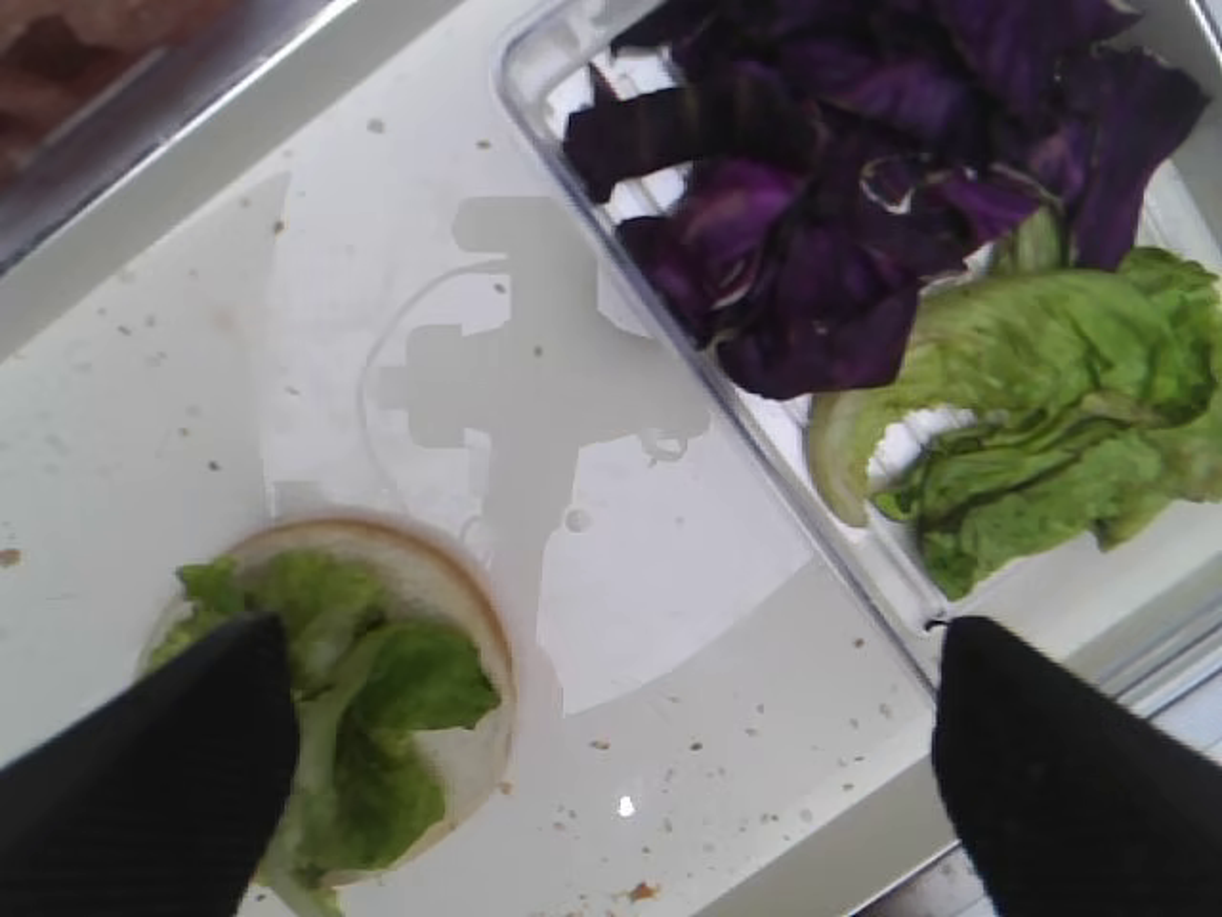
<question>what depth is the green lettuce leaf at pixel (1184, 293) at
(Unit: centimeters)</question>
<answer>roughly 22.4 centimeters</answer>
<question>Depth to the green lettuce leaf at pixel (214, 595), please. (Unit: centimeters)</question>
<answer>roughly 21.6 centimeters</answer>
